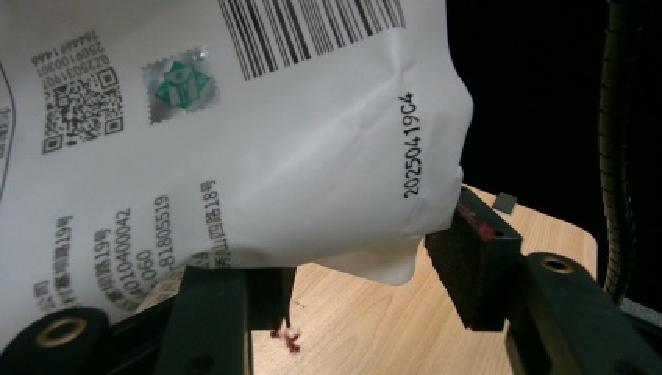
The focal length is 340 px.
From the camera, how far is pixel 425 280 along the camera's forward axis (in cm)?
27.1

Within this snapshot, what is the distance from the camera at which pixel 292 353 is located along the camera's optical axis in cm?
20.5

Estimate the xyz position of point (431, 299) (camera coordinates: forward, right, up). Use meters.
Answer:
(0.255, 0.075, -0.084)

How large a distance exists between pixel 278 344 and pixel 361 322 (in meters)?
0.057

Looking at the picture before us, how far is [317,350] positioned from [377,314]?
5.1 cm

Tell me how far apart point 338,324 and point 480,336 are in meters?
0.097

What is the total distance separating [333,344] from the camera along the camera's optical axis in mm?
214

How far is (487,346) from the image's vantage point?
224 millimetres

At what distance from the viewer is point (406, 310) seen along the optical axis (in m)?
0.244

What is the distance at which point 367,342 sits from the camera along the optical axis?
0.217 meters

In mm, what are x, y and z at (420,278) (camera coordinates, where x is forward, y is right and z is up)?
(272, 72, -73)

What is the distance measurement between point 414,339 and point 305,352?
2.85 inches

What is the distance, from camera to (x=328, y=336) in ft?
0.716

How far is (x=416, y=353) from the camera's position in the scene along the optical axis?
0.700ft

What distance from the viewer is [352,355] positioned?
0.209m

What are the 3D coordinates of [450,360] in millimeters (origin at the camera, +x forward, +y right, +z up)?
(212, 75, -108)
